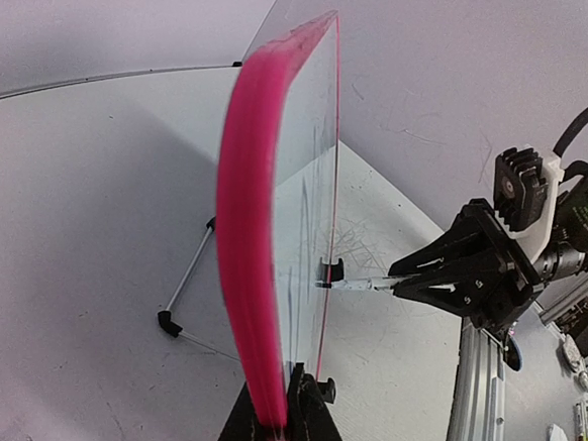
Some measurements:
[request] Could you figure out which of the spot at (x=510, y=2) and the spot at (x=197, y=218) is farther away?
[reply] the spot at (x=510, y=2)
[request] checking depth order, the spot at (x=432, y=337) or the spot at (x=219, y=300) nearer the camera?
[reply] the spot at (x=219, y=300)
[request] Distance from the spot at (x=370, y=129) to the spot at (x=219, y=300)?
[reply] 585 mm
